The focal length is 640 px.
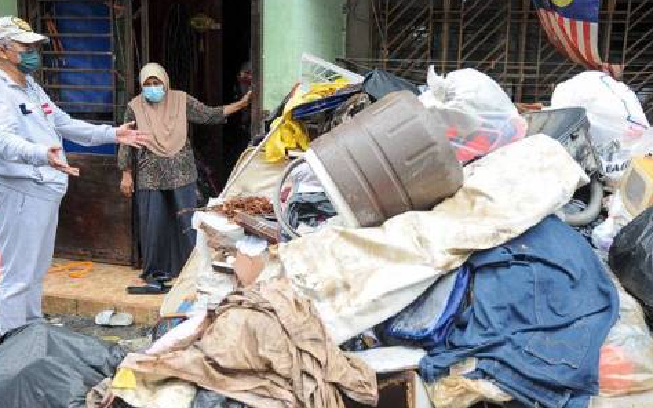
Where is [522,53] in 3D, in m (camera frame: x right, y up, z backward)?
(1.48, 1.14, -4.81)

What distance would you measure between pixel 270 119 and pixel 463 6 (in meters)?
1.80

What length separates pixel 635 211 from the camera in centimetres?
286

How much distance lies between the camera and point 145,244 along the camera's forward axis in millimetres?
4804

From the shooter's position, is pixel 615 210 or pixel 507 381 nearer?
pixel 507 381

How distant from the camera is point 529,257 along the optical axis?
2.36 metres

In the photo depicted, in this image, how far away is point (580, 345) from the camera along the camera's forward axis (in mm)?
2170

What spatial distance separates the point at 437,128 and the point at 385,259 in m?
0.57

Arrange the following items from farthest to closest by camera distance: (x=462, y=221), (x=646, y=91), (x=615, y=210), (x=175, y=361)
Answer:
(x=646, y=91) → (x=615, y=210) → (x=462, y=221) → (x=175, y=361)

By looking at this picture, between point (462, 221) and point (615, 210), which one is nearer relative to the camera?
point (462, 221)

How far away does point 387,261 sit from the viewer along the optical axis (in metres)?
2.38

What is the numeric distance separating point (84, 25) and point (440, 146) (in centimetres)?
365

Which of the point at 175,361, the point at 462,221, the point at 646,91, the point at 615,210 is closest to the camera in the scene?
the point at 175,361

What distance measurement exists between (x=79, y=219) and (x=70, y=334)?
9.84ft

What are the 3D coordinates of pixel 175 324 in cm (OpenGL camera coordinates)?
(-69, -56, -298)

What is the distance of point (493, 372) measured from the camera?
2124 mm

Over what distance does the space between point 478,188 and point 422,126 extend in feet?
1.12

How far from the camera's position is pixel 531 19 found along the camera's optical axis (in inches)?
187

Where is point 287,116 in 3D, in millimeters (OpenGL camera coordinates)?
(-227, 509, -3760)

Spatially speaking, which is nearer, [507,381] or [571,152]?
[507,381]

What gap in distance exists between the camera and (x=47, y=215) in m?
3.44

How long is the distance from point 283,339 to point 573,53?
2.70m

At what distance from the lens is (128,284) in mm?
4782
